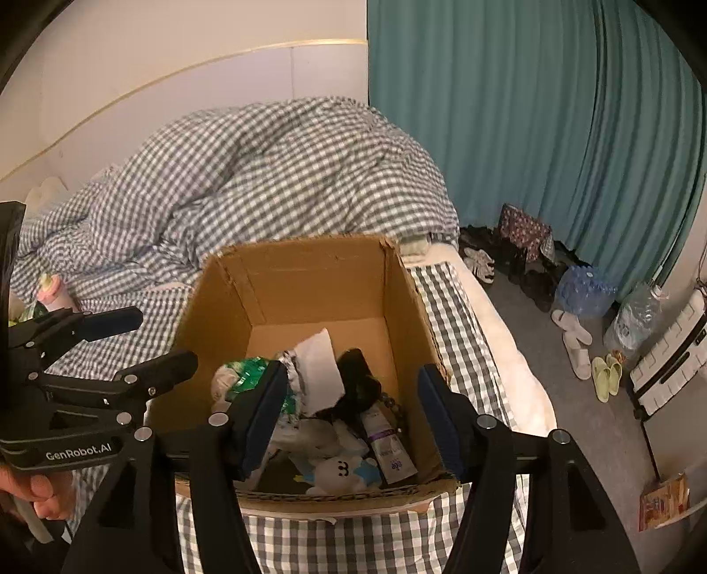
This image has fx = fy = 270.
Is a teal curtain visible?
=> yep
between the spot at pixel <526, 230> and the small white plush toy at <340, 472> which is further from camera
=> spot at pixel <526, 230>
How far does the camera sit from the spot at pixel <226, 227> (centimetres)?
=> 42.4
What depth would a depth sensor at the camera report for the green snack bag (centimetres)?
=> 24.8
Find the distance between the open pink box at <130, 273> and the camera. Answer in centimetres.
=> open pink box not found
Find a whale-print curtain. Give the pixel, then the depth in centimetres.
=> whale-print curtain not visible
